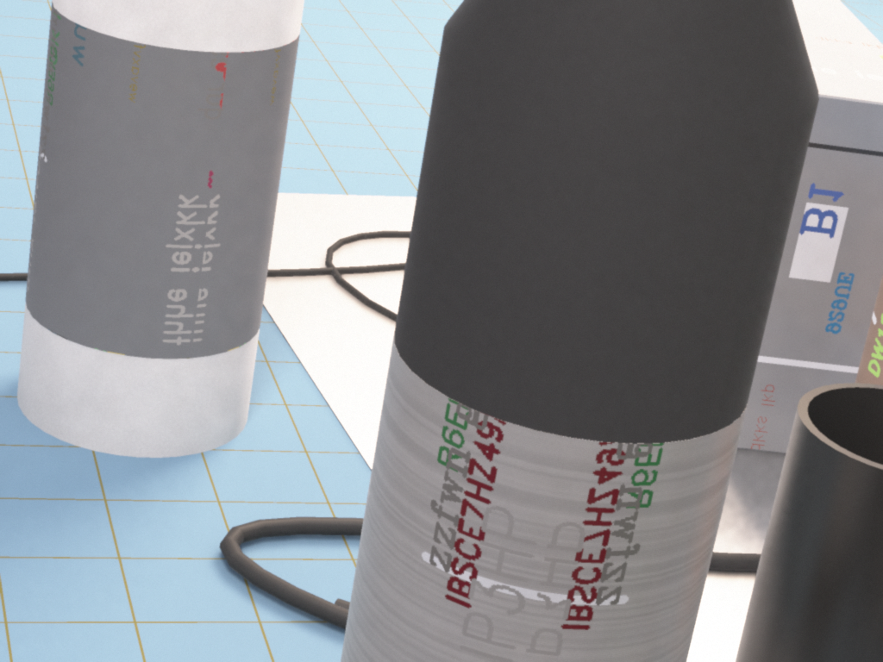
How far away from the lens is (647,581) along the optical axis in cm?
50.2

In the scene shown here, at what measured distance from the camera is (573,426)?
479mm

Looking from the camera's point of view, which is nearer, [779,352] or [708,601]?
[708,601]

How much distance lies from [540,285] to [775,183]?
0.189ft

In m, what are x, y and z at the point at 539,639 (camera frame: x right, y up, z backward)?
(0.023, -0.073, -0.500)

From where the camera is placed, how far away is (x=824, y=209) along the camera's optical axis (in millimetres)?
824

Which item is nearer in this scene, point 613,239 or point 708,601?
point 613,239

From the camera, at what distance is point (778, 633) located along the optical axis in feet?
2.110

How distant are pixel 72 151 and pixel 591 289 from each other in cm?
32.3

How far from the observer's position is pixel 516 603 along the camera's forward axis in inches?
19.58

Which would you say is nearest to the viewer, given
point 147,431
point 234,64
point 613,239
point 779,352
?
point 613,239

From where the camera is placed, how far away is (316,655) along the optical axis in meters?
0.670

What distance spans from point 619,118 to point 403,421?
98 mm

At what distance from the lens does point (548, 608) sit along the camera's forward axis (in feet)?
1.631

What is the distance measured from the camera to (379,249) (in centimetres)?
100.9

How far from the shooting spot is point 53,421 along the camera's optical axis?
0.778m

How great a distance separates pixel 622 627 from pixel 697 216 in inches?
4.12

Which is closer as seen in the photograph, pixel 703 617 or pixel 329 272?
pixel 703 617

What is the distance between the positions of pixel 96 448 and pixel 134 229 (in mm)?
87

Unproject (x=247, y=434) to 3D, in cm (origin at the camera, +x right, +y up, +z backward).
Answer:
(-7.4, -4.0, -80.7)

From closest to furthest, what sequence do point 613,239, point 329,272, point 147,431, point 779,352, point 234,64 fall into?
1. point 613,239
2. point 234,64
3. point 147,431
4. point 779,352
5. point 329,272

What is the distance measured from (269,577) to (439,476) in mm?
213

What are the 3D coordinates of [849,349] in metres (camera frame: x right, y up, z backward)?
(0.163, -0.007, -0.849)
